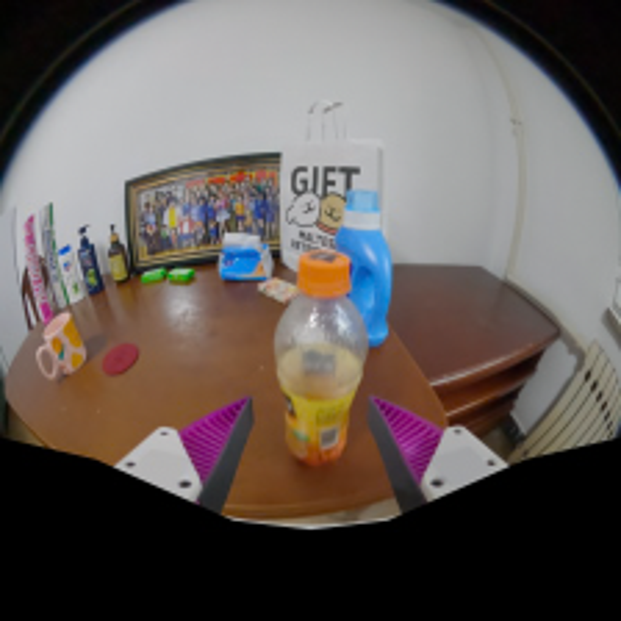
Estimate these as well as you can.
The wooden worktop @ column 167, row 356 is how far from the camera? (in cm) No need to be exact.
37 cm
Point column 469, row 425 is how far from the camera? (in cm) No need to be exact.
63 cm
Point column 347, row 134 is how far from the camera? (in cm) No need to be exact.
70 cm
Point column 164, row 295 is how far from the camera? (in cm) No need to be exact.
57 cm
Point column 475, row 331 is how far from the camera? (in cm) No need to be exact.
55 cm
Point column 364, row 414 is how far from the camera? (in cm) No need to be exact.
28 cm
